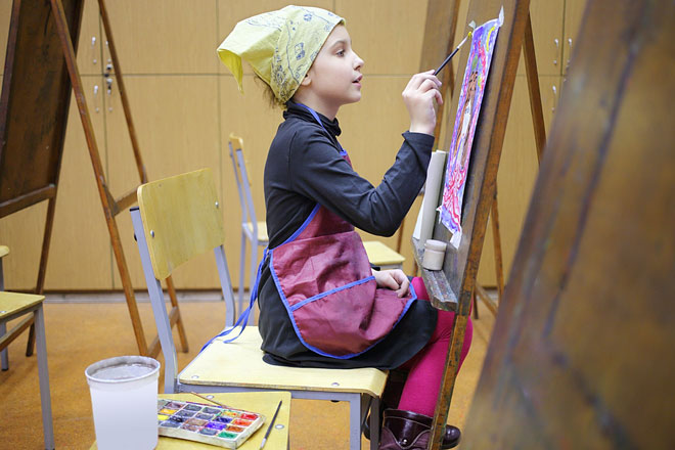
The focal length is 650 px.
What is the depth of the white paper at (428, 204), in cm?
137.6
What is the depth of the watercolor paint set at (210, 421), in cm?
91.6
